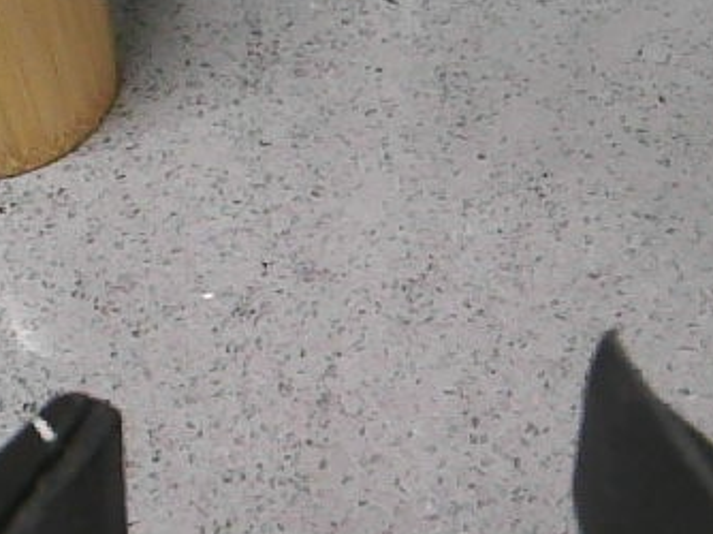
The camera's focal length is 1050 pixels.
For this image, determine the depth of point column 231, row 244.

Around 31.8 centimeters.

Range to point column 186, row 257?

Around 31.5 centimeters.

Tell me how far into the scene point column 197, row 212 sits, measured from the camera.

Around 32.4 centimeters.

